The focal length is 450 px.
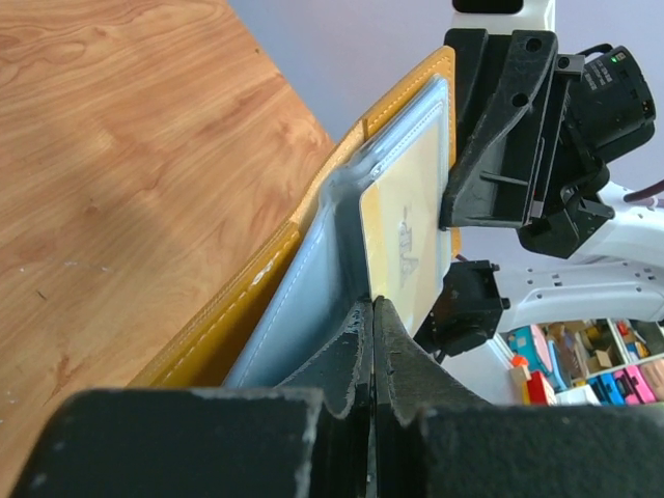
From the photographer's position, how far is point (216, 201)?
1.379ft

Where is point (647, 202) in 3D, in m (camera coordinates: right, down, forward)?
(0.283, -0.042, 0.372)

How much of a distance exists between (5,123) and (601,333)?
4.533 m

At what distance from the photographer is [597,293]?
1.458 feet

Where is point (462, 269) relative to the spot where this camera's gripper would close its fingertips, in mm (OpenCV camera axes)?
(129, 3, 331)

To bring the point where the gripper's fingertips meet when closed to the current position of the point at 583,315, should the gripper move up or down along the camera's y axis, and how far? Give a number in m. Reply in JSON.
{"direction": "down", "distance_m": 0.054}

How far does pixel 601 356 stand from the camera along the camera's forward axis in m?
3.751

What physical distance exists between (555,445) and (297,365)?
0.294 feet

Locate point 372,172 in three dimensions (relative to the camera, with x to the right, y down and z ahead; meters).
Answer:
(0.012, -0.021, 0.123)

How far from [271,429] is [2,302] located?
279mm

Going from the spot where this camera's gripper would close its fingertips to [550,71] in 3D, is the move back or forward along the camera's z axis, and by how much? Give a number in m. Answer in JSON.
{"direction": "forward", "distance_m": 0.066}

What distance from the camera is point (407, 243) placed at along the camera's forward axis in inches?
6.08

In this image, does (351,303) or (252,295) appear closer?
(252,295)

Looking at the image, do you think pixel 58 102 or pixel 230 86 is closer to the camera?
pixel 58 102

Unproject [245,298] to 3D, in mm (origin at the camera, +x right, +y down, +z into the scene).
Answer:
(-19, 11, 103)

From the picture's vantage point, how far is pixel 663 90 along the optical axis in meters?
0.580

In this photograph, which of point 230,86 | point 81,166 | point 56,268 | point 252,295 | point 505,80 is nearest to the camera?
point 252,295

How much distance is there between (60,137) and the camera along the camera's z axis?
0.326 metres

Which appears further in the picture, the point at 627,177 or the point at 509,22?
the point at 627,177

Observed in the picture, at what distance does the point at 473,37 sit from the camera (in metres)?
0.226

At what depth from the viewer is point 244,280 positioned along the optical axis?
104mm

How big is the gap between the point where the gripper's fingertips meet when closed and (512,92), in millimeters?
131

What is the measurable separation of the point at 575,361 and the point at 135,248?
4.292 metres

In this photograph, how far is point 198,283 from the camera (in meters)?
0.362

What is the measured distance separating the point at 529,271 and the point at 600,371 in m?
3.985

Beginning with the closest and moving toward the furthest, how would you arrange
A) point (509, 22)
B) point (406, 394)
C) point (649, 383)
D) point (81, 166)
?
point (406, 394) → point (509, 22) → point (81, 166) → point (649, 383)

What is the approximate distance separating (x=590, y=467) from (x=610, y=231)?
39.5cm
